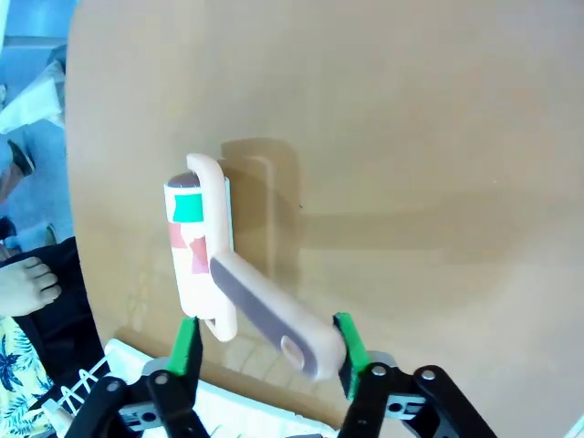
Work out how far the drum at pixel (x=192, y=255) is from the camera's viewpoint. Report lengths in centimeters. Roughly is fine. roughly 20cm
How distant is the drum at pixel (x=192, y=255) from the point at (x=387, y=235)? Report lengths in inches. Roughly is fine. roughly 5in
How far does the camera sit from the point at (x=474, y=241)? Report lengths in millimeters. roughly 189mm
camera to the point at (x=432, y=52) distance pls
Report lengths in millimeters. roughly 156mm
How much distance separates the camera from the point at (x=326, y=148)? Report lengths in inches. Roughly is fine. roughly 8in
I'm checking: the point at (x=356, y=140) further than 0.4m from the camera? no
